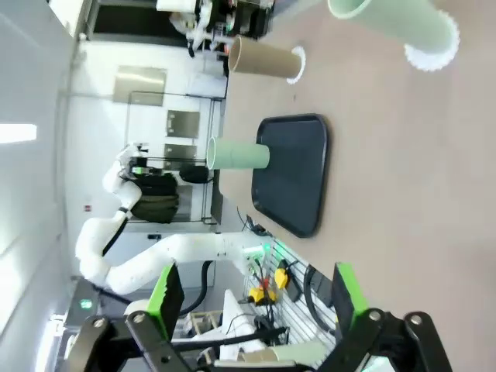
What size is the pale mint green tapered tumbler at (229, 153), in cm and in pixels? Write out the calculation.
Physical size: about 16.8 cm
Edges: (207, 153), (269, 153)
Size in pixels = 269 - 207 = 62 px
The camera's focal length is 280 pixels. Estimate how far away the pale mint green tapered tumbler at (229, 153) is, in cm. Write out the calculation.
Distance from the camera = focal length * physical size / size in pixels = 280 * 16.8 / 62 = 75.9 cm
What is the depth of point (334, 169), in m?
0.507
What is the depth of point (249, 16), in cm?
284.3
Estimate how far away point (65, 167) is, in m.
3.739
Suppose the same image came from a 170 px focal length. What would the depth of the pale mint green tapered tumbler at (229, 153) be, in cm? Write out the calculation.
Distance from the camera = focal length * physical size / size in pixels = 170 * 16.8 / 62 = 46.1 cm
